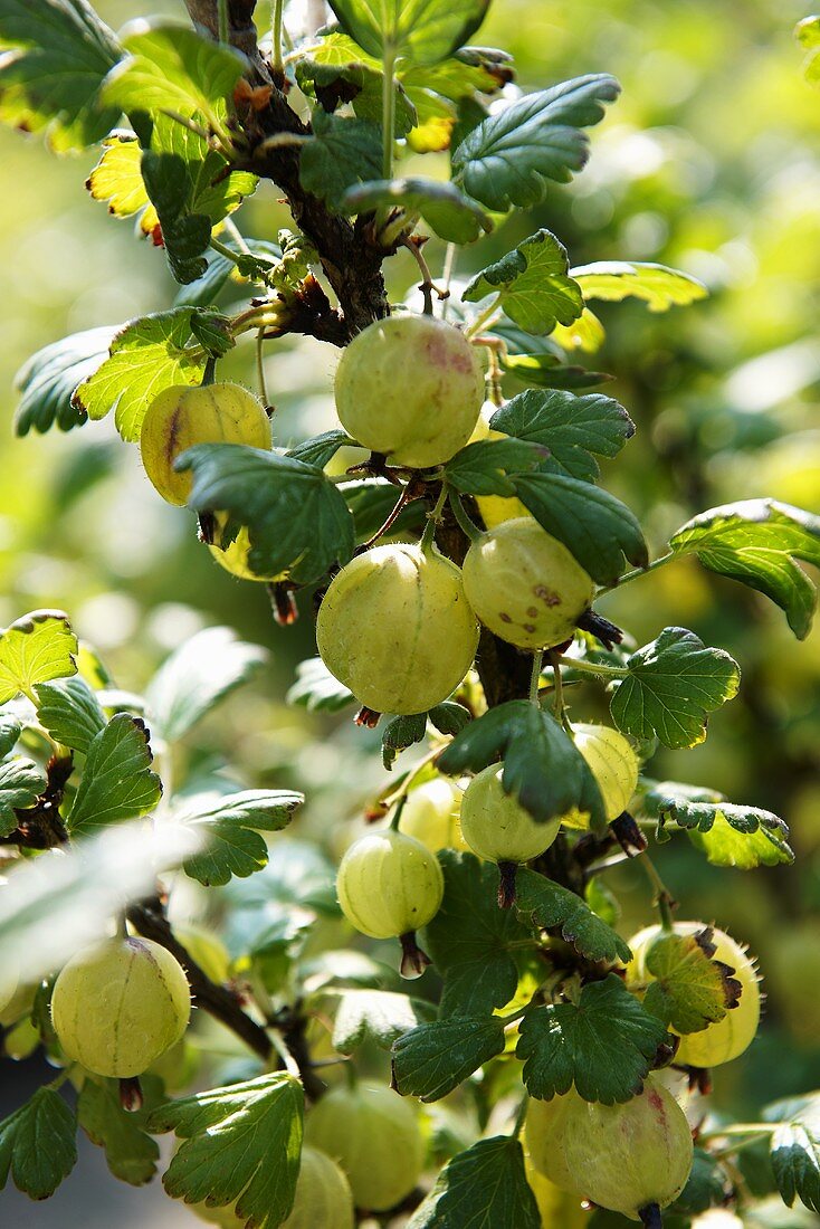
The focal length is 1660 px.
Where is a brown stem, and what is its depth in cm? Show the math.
Pixel: (199, 980)
Edges: (135, 905), (269, 1059)
Apparent size = √((269 − 135)² + (1059 − 905)²) = 204 px
Physical size ≈ 3.0 cm
Depth = focal length × physical size / apparent size = 1660 × 3.0 / 204 = 24.4 cm
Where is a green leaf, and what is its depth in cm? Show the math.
Pixel: (273, 507)
Edges: (188, 449), (347, 558)
Apparent size = √((347 − 188)² + (558 − 449)²) = 193 px
Physical size ≈ 2.2 cm
Depth = focal length × physical size / apparent size = 1660 × 2.2 / 193 = 18.9 cm
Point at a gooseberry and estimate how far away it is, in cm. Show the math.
Pixel: (397, 628)
Edges: (389, 545), (407, 713)
Apparent size = √((407 − 389)² + (713 − 545)²) = 169 px
Physical size ≈ 2.0 cm
Depth = focal length × physical size / apparent size = 1660 × 2.0 / 169 = 19.6 cm
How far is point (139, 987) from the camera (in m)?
0.214
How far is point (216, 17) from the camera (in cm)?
20.9
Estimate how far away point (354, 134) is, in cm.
19.9
